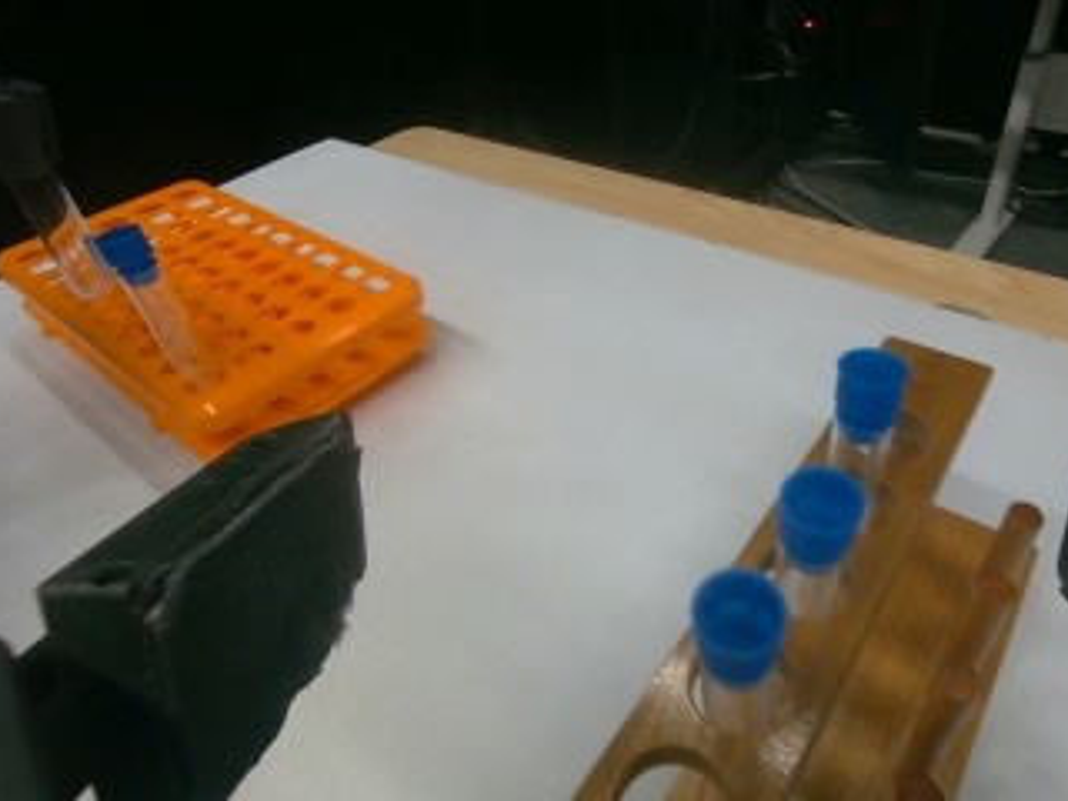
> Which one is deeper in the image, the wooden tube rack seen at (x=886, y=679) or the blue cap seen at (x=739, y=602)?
The wooden tube rack.
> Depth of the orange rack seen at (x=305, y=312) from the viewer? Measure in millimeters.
348 millimeters.
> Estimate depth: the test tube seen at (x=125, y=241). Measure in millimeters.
262 millimeters.
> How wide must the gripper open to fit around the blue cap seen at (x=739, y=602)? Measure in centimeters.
1.5 centimeters.
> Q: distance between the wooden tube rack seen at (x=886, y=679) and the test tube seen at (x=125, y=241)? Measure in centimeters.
30.3 centimeters.
